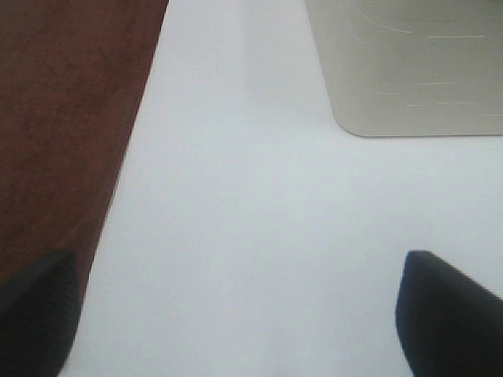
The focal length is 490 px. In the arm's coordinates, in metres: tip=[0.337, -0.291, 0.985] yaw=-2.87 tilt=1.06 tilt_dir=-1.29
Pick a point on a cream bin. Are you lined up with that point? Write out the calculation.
Cream bin: at (427, 48)
Spot straight below the gripper: below the picture
Error right in the picture: about 0.141 m
Error up in the picture: about 0.241 m
Picture right, in the arm's axes = (cos(yaw), sin(yaw)) = (cos(-2.87), sin(-2.87)) = (-0.963, -0.268)
Picture up, in the arm's axes = (-sin(yaw), cos(yaw)) = (0.268, -0.963)
Move = error right * picture right + error up * picture up = 0.141 * (-0.963, -0.268) + 0.241 * (0.268, -0.963) = (-0.071, -0.270) m
Goal = tip + move = (0.337, -0.291) + (-0.071, -0.270) = (0.266, -0.561) m
Distance to move = sqrt((-0.071)^2 + (-0.270)^2) = 0.279 m
Lined up (within 0.02 m)? 0.279 >= 0.02, so no
